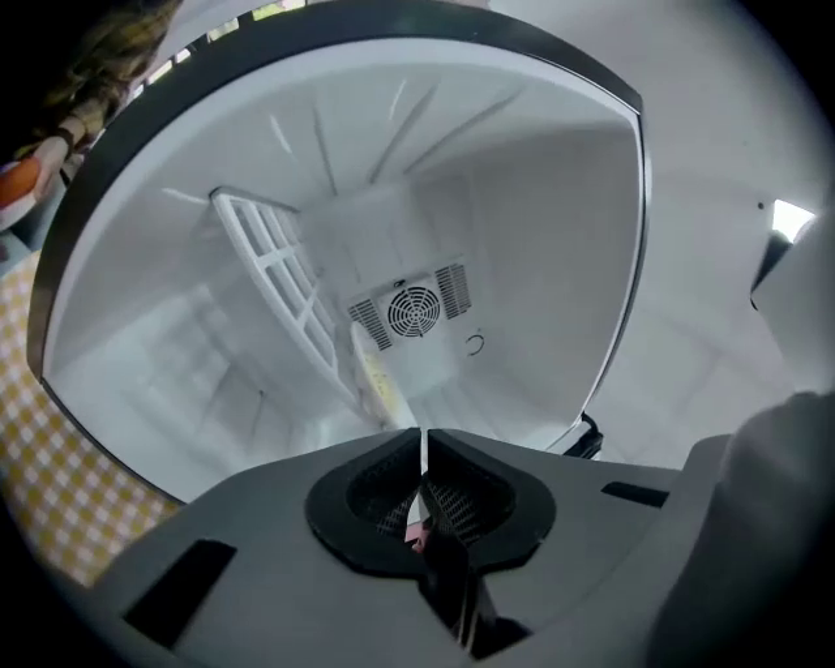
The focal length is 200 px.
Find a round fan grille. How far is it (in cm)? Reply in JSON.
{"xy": [412, 309], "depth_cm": 28.7}
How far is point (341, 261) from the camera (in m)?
0.23
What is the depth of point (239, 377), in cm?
19.9
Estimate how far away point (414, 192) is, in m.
0.22
